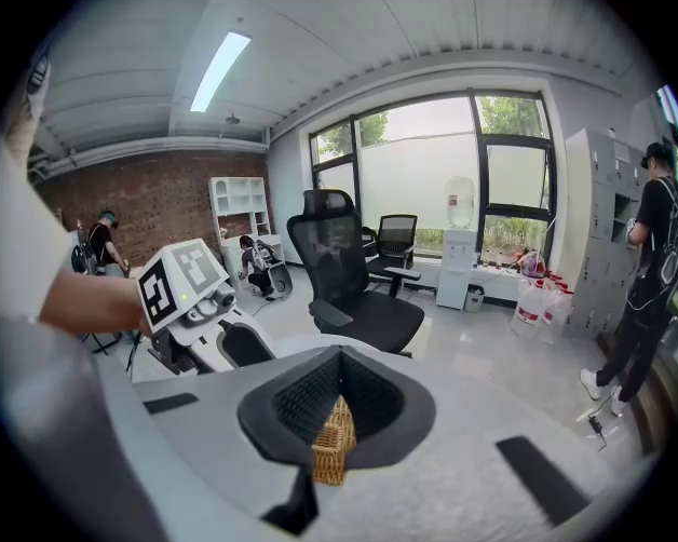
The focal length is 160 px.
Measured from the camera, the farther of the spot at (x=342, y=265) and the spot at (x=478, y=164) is the spot at (x=478, y=164).
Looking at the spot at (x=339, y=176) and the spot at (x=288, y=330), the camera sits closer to the spot at (x=288, y=330).
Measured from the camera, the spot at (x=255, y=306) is 2.07 meters away.
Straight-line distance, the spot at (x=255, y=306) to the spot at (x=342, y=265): 1.65 meters.
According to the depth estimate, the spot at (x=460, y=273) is 1.43 meters from the camera.
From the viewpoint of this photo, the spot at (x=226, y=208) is 2.47 meters away.
